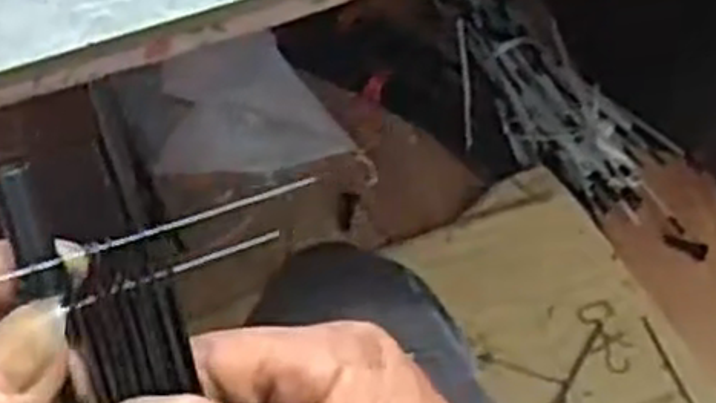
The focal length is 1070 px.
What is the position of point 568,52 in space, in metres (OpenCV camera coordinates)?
(0.220, -0.159, 1.161)

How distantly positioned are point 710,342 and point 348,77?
0.456 meters

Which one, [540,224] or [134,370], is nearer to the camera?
[134,370]

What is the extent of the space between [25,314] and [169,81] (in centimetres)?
86.3

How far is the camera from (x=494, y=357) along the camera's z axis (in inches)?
43.66

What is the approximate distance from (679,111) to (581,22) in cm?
14.5

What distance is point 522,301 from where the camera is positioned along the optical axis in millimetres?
1120

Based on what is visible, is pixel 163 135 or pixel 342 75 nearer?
pixel 163 135

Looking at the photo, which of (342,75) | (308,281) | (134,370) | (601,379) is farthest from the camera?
(342,75)

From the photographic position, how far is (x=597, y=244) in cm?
112.8

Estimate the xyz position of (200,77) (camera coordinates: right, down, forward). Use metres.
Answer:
(-0.162, -0.127, 1.082)

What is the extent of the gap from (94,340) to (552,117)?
95.1 centimetres

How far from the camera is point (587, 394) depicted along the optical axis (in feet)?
3.576

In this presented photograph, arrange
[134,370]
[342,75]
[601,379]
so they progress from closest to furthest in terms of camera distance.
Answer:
[134,370] < [601,379] < [342,75]

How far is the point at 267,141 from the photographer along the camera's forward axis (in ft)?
3.702

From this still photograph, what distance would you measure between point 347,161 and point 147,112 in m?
0.221

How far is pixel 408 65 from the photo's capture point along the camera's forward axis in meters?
1.208

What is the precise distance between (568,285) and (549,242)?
0.046 m

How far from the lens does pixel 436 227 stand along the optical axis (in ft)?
3.765

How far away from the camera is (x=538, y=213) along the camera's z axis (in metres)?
1.135

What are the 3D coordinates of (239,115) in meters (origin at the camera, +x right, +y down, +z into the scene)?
(-0.124, -0.090, 1.112)

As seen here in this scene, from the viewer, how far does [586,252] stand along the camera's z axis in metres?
1.125

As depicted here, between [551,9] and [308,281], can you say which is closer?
[308,281]
